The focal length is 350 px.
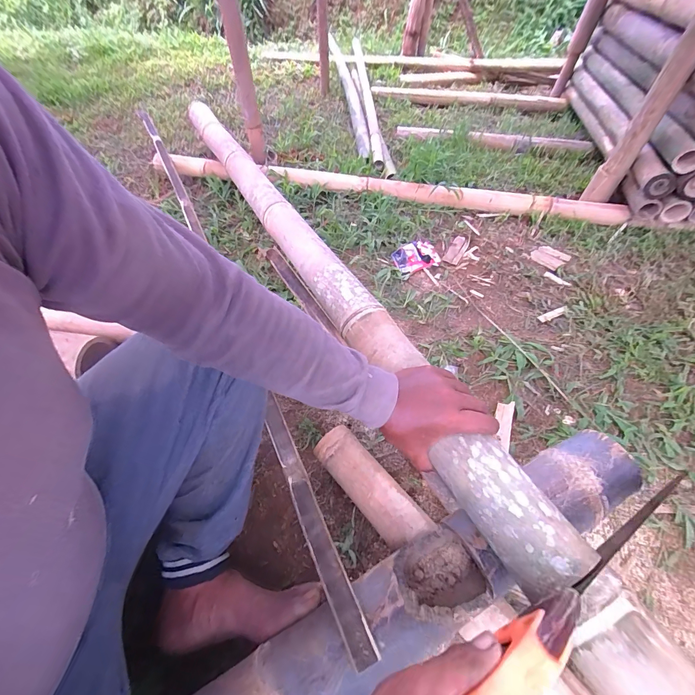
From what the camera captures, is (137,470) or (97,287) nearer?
(97,287)

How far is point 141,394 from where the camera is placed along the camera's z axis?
0.391 meters

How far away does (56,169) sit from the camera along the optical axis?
0.623 feet

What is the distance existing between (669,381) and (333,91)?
2032mm

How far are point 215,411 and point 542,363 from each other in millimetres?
642

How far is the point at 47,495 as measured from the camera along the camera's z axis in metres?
0.203

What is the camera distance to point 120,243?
8.83 inches

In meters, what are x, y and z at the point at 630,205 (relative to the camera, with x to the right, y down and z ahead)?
(0.834, -0.419, 1.029)

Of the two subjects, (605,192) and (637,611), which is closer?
(637,611)

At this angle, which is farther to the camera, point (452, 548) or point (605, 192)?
point (605, 192)

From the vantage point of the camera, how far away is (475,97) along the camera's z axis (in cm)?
200.8

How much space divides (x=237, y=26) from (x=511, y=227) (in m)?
0.925

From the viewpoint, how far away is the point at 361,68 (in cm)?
207.6

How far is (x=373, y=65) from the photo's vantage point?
2.127 metres

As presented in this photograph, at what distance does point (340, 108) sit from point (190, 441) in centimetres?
182.5

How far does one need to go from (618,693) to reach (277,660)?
0.997ft

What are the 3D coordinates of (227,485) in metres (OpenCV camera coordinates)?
(-0.152, 0.174, 0.441)

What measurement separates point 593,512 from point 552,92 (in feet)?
8.607

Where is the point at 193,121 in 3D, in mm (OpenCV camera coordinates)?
(-579, -853, 1316)

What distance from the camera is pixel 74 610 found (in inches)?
11.09

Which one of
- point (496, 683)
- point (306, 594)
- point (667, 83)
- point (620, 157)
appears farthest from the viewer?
point (620, 157)

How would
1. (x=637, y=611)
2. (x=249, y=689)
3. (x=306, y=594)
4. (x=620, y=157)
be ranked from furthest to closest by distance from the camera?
(x=620, y=157) > (x=306, y=594) > (x=249, y=689) > (x=637, y=611)

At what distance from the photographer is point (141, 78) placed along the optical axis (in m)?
2.152
